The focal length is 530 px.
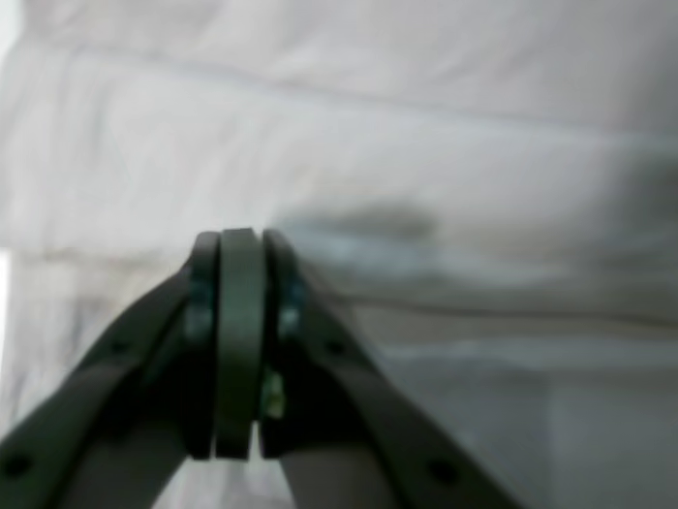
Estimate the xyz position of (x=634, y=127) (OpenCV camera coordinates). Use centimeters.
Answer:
(8.3, -3.6, 17.2)

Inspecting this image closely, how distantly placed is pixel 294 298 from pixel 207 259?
0.064 feet

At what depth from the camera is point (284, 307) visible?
95 mm

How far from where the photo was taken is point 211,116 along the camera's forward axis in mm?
165

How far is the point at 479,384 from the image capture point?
179mm

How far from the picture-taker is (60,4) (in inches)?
6.20

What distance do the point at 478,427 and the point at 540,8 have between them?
12.7 cm

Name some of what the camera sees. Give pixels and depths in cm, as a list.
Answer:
- T-shirt (437, 179): 17.1 cm

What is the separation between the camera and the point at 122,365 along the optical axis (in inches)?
3.00

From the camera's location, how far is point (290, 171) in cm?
16.8

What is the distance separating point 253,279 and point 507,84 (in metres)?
0.109

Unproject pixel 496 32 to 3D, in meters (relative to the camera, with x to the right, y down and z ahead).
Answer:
(0.043, -0.063, 0.166)

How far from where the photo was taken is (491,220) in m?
0.173

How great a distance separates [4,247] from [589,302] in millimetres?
192

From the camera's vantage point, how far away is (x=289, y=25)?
16.3 centimetres

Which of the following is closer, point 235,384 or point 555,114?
point 235,384

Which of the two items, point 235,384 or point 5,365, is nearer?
point 235,384
